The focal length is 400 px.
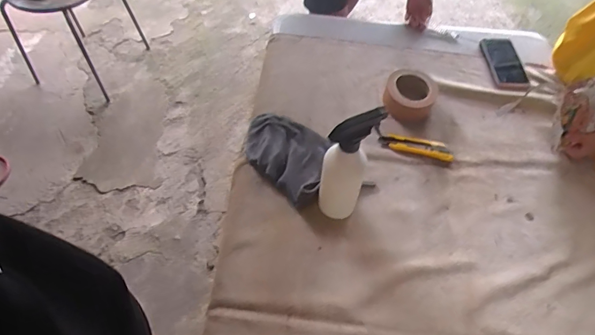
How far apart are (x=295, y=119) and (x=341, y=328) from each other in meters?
0.437

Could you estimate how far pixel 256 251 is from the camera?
69.6 centimetres

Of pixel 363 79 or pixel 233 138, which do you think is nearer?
pixel 363 79

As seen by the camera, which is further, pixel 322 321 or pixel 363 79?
pixel 363 79

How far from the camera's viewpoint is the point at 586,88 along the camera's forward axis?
28.64 inches

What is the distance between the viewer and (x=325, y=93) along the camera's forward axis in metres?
0.937

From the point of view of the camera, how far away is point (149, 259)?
1472mm

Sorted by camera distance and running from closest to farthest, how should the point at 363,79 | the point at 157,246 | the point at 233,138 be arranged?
the point at 363,79 < the point at 157,246 < the point at 233,138

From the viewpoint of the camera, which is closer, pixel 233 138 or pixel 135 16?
pixel 233 138

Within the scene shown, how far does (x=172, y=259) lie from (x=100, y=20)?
1.653m

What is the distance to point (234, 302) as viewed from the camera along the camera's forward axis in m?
0.644

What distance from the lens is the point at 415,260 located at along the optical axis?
2.253ft

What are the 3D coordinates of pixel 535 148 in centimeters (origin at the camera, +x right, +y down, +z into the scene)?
(48.7, -4.0, 82.8)

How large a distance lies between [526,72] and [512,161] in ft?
0.959

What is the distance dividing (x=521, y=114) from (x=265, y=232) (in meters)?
0.618

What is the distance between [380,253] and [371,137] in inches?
9.66

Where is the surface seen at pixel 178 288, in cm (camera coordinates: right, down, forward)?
(-40.9, 41.6, 136.9)

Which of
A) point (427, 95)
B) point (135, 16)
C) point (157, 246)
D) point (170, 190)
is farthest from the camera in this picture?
point (135, 16)

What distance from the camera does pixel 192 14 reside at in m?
2.287

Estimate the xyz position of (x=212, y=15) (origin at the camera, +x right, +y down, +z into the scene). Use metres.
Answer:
(-0.511, -0.912, 2.361)

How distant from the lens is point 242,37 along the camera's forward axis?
2.197 metres

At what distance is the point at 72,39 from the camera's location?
2.213m

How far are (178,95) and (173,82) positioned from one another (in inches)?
5.90
